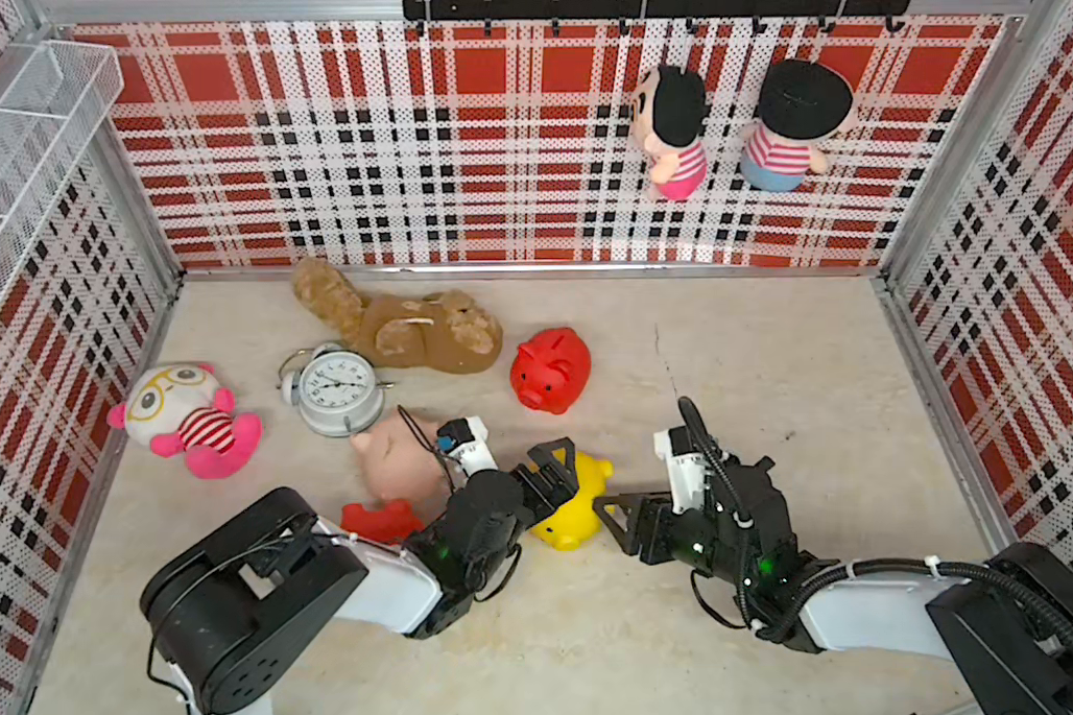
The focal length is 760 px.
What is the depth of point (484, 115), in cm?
107.4
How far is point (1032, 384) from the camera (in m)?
0.966
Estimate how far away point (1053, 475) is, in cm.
93.1
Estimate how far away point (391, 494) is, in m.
0.925
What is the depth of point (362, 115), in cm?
106.8
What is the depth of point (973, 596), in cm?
48.5
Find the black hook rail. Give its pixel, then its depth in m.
(826, 5), 0.897 m
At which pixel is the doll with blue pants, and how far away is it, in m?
(801, 103), 0.941 m
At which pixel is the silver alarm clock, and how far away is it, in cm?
(334, 388), 104.7 cm
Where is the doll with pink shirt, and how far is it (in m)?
(668, 102), 0.988 m
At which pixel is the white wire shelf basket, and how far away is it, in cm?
(14, 171), 82.1 cm
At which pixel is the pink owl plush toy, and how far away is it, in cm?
(179, 404), 99.1 cm
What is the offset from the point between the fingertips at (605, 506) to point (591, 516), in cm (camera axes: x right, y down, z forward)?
-1.9, 0.7, -1.7
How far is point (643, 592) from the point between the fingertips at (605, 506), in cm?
11.4
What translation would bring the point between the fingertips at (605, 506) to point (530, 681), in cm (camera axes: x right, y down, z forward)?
-9.0, 17.8, -5.9
